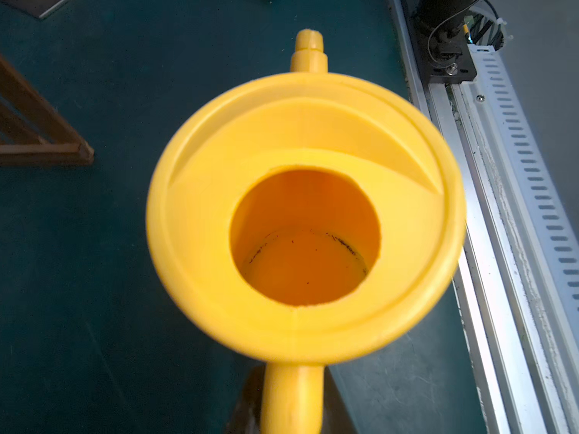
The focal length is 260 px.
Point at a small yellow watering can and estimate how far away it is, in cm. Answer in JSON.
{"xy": [318, 168], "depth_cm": 7.1}
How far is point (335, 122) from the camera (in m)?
0.073
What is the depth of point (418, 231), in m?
0.064
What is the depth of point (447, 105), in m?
0.316
